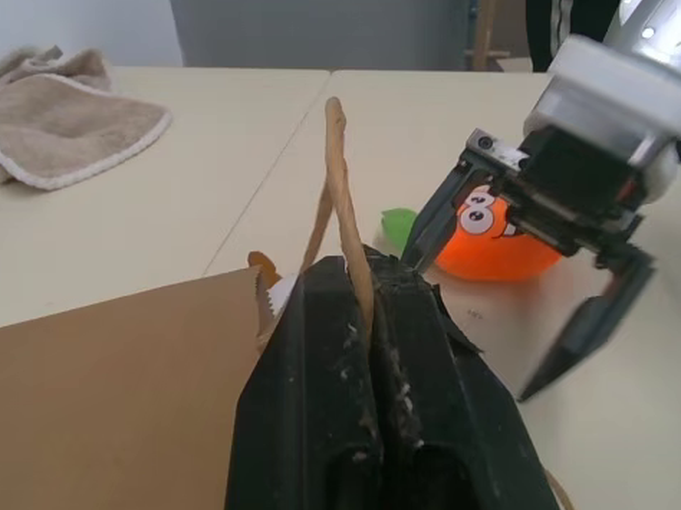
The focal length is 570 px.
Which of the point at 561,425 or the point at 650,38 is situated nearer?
the point at 650,38

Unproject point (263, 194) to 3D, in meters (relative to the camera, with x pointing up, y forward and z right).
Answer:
(0.050, 0.465, -0.064)

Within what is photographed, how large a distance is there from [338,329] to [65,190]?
501mm

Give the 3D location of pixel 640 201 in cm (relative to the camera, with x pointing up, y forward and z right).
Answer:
(2.1, 22.6, 11.7)

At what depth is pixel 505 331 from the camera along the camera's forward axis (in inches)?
13.26

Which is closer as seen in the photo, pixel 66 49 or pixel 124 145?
pixel 124 145

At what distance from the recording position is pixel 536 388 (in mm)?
232

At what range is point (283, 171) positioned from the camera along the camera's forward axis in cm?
49.0

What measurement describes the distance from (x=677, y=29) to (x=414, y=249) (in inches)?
5.05

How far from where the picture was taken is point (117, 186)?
0.496 meters

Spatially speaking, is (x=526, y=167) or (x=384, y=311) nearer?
(x=384, y=311)

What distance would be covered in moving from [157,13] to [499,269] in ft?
2.525

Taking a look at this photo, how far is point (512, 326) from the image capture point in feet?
1.113

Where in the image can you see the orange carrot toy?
[502, 234]

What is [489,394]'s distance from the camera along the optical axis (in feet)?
0.210

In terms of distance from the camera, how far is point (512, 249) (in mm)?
342

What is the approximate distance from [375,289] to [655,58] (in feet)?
0.641

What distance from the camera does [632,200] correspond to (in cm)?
22.3
